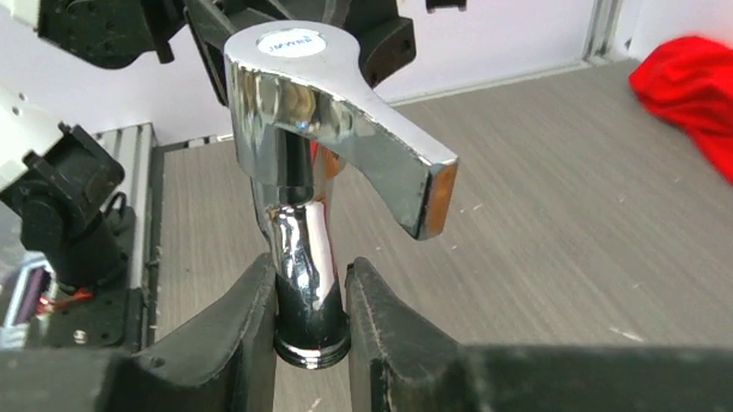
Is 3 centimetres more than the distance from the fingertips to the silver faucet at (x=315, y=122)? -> no
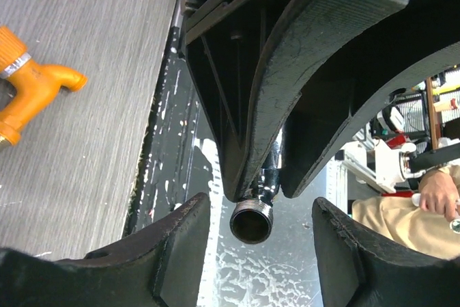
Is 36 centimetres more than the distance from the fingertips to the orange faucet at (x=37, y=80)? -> yes
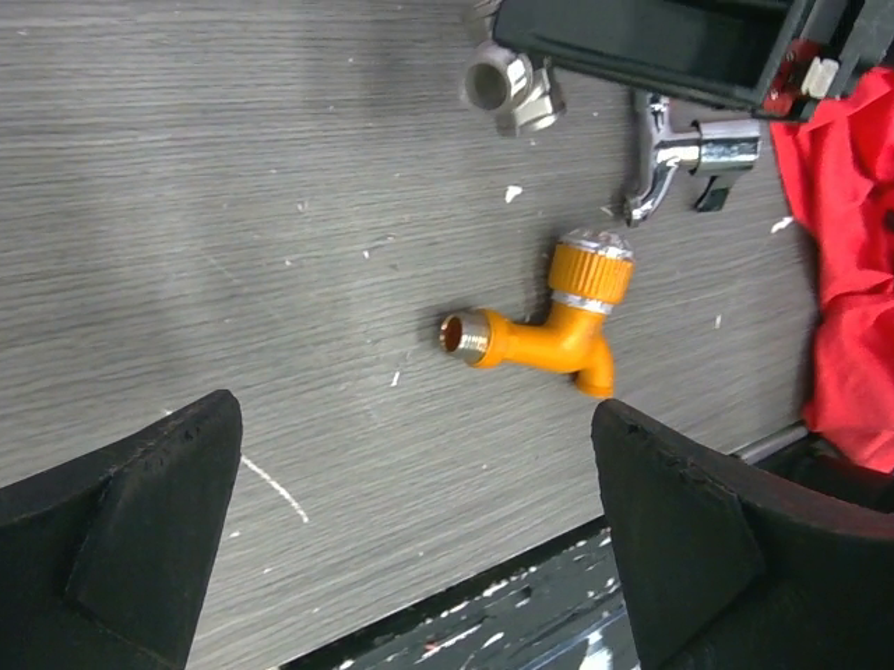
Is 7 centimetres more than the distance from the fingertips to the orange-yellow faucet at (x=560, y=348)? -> no
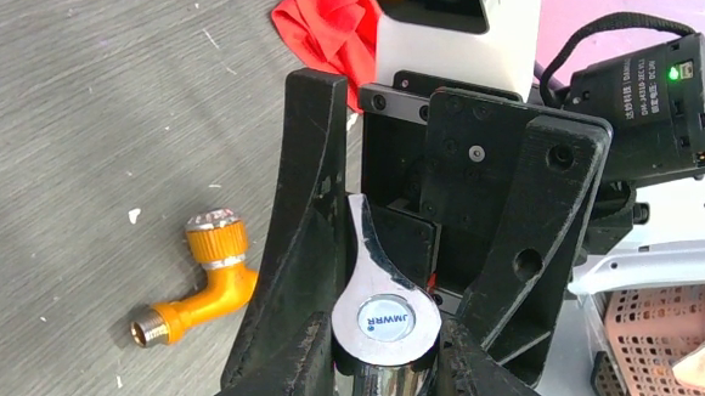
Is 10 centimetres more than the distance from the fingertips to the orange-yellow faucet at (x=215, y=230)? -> no
